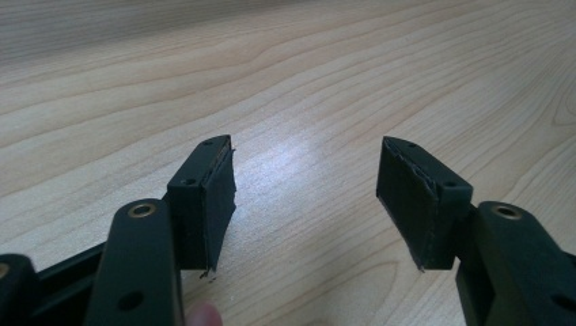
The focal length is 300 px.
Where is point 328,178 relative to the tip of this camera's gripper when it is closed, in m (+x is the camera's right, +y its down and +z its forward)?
(0.009, 0.005, 0.027)

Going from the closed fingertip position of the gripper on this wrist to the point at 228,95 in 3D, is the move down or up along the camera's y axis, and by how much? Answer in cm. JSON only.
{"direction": "up", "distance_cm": 3.5}

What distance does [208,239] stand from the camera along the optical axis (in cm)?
7.8

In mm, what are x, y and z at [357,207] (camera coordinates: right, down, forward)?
(32, 20, 135)

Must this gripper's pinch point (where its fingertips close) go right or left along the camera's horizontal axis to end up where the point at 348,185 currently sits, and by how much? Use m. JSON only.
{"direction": "right", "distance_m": 0.019}

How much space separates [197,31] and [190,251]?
0.124 metres

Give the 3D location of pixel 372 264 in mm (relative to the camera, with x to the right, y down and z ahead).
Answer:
(36, 43, 125)

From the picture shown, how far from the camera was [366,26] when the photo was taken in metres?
0.200

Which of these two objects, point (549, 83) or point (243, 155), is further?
point (549, 83)

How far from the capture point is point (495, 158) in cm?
17.6

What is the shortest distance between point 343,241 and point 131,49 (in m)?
0.133

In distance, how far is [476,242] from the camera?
69mm

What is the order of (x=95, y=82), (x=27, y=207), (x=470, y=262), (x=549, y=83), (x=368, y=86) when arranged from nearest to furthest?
(x=470, y=262), (x=27, y=207), (x=95, y=82), (x=368, y=86), (x=549, y=83)

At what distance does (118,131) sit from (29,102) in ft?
0.115

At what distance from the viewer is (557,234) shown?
0.531ft

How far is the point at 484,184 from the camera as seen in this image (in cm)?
16.4

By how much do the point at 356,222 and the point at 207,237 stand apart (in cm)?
7.5

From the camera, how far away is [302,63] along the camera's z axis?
168 millimetres

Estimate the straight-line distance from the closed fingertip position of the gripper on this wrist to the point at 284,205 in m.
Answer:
0.025

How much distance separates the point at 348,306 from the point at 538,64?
0.265 m

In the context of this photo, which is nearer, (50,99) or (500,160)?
(50,99)

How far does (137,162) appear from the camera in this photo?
0.385 ft

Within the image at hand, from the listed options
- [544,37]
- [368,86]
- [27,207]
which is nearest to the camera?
[27,207]

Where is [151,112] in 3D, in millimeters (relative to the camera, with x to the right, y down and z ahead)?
(-60, -22, 129)

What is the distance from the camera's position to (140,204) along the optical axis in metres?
0.073

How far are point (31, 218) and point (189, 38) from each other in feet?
0.347
